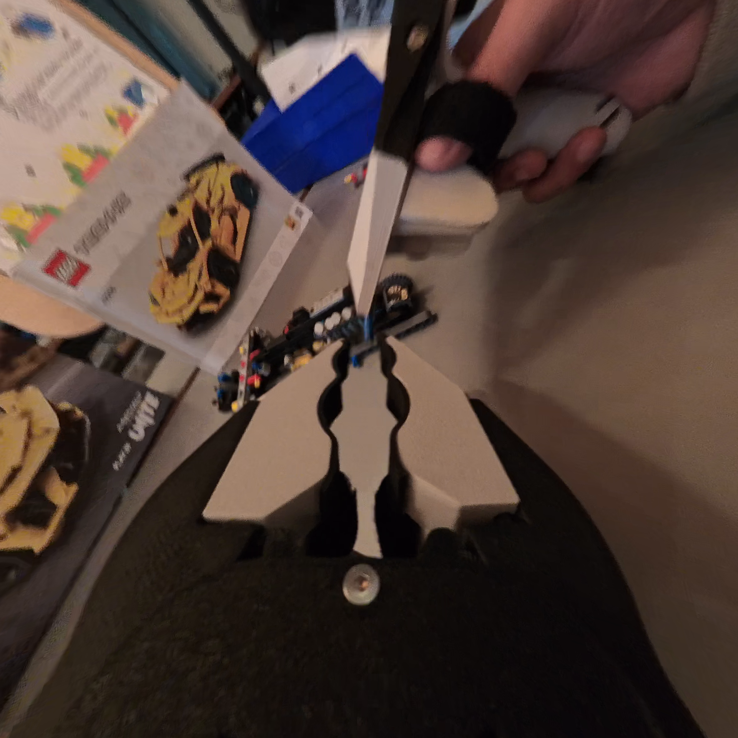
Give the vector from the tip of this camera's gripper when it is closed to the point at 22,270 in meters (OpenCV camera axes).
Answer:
(-0.295, -0.070, 0.111)

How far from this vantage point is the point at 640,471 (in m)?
0.12

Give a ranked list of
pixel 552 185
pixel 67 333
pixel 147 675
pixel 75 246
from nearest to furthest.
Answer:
pixel 147 675
pixel 552 185
pixel 75 246
pixel 67 333

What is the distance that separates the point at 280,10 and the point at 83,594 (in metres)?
0.51

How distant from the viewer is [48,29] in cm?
32.9

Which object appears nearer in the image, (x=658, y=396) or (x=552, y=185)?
(x=658, y=396)

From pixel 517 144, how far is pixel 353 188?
1.029ft

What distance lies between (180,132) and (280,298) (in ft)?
0.67

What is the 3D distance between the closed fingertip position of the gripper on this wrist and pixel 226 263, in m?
0.30

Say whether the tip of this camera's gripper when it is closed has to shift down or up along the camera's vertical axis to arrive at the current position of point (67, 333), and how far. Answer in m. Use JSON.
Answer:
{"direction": "up", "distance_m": 0.022}

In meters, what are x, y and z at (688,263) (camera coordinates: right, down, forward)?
(0.150, -0.049, 0.146)

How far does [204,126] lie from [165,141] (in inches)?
2.13

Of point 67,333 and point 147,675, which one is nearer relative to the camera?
point 147,675

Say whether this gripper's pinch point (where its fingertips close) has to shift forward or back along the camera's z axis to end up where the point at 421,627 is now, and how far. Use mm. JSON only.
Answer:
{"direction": "back", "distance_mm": 108}

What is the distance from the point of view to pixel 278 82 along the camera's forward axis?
0.53m

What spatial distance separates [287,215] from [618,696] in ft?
1.60

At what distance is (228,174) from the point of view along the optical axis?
37.9 cm

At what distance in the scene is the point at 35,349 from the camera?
1.049ft

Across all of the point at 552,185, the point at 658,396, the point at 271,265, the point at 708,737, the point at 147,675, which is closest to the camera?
the point at 147,675

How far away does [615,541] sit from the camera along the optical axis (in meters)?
0.12

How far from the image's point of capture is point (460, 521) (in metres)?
0.06

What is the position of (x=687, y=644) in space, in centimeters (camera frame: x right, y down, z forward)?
(10.0, 8.6, 9.7)

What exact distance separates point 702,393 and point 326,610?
0.16m

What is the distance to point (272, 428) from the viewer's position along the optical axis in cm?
8.5

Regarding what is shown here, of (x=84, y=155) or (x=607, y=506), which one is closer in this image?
(x=607, y=506)

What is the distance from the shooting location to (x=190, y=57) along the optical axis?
3.32m

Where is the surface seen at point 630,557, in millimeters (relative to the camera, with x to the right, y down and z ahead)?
(95, 69, 112)
